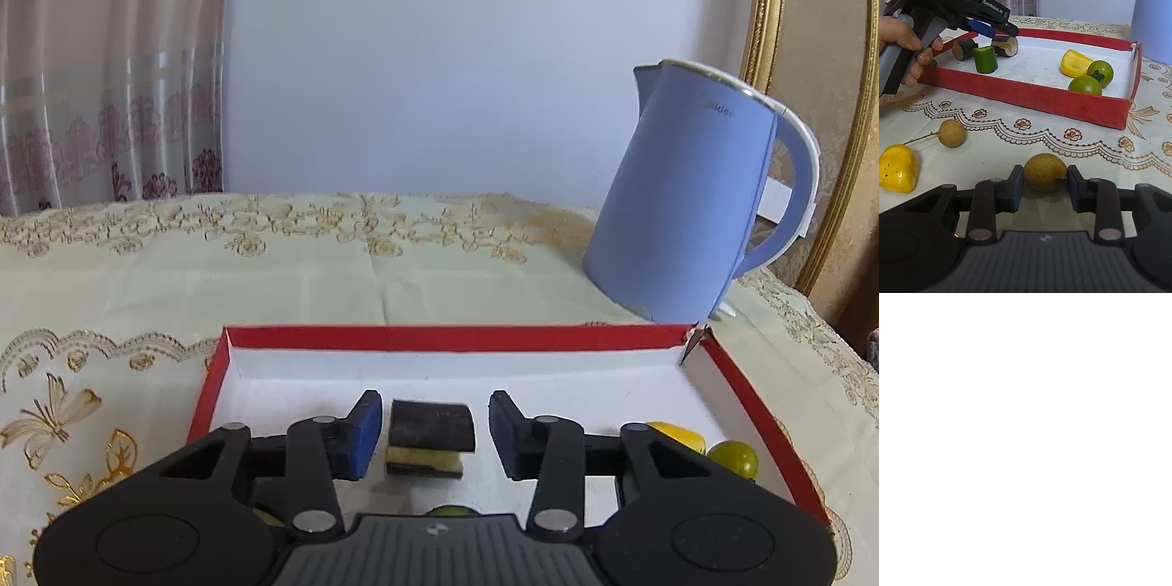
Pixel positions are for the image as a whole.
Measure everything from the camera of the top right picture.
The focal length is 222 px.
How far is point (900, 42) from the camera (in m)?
0.179
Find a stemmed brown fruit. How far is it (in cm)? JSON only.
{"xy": [951, 133], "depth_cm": 18.6}
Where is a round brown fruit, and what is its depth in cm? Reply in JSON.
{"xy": [1044, 172], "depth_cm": 13.4}
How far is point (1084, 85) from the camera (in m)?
0.221
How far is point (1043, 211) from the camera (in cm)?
14.4
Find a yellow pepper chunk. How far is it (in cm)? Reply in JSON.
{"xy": [896, 172], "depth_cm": 14.2}
